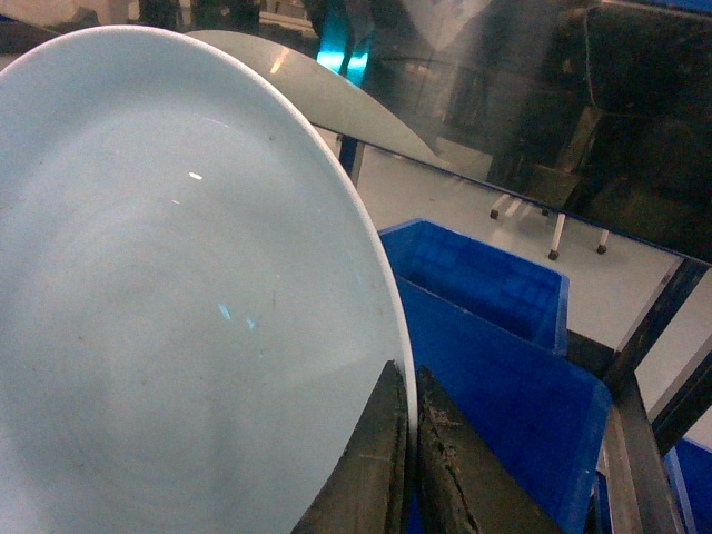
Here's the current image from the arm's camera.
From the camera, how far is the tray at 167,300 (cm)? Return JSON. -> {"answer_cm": 12.8}
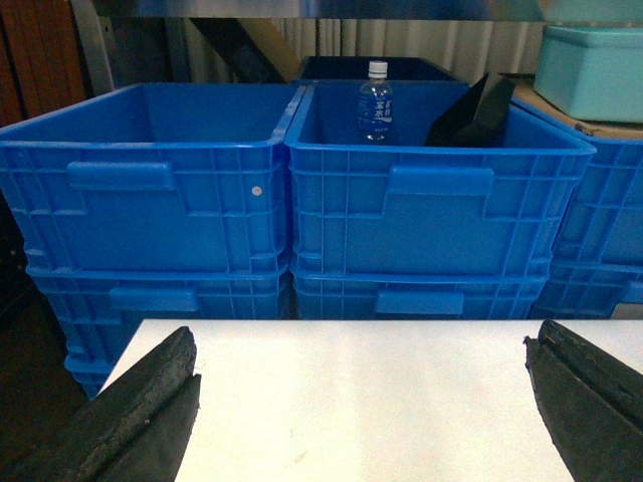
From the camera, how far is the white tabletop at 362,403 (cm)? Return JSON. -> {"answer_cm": 38.8}
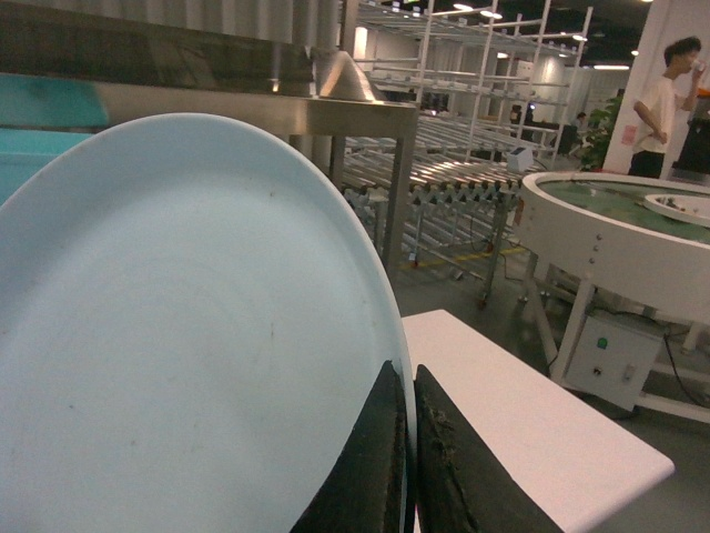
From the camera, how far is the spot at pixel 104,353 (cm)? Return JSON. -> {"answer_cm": 14.3}
